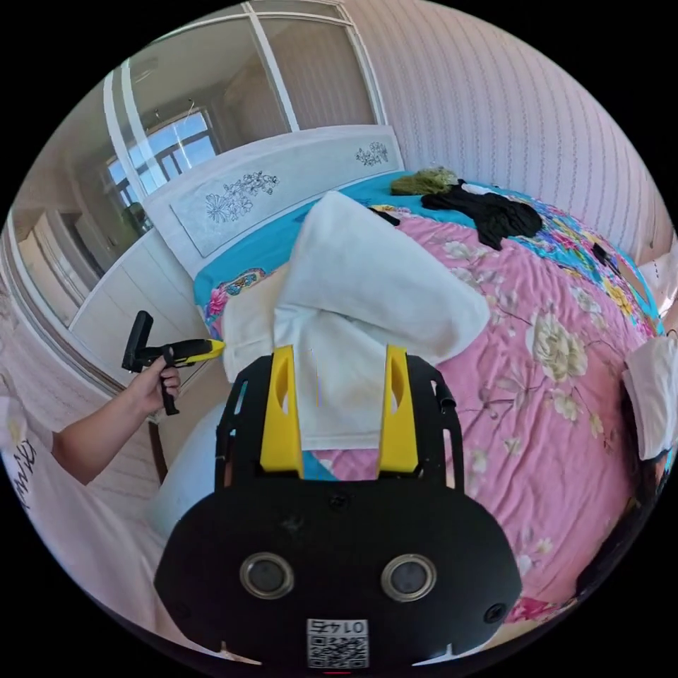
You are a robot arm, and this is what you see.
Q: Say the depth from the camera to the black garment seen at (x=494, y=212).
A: Roughly 55.1 centimetres
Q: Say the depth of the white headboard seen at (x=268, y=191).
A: Roughly 80.6 centimetres
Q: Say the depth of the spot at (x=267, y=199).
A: Roughly 82.7 centimetres
